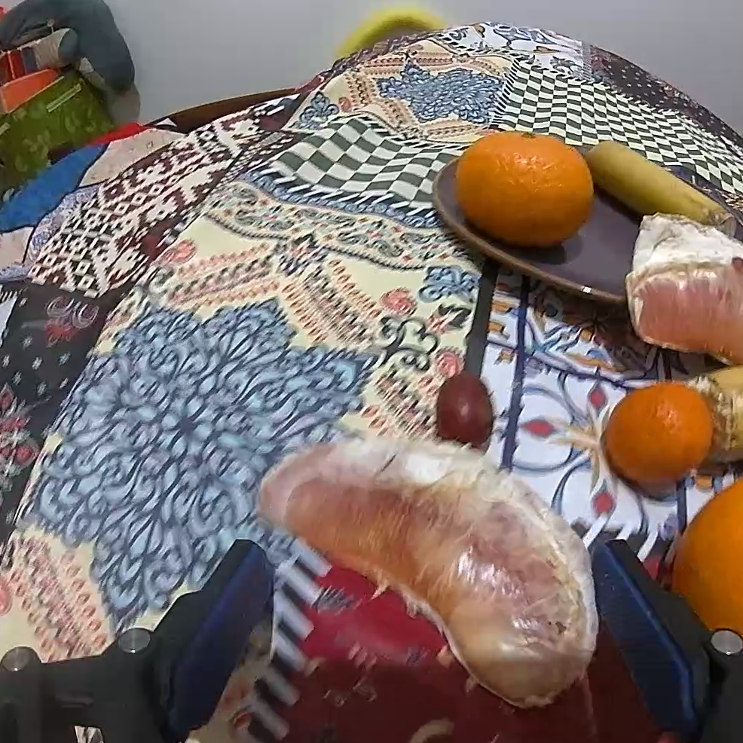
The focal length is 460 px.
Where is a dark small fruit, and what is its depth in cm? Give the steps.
Location: (461, 407)
Opposite edges: (436, 401), (494, 415)
Size in the image = √((494 − 436)² + (415 − 401)²) = 60 px
Actual size ≈ 1.9 cm
Distance = focal length × actual size / size in the image = 460 × 1.9 / 60 = 14.6 cm
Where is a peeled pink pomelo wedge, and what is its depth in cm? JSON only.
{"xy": [700, 291], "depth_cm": 14.8}
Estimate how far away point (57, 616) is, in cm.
10.3
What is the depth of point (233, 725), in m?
0.09
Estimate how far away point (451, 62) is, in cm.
38.1
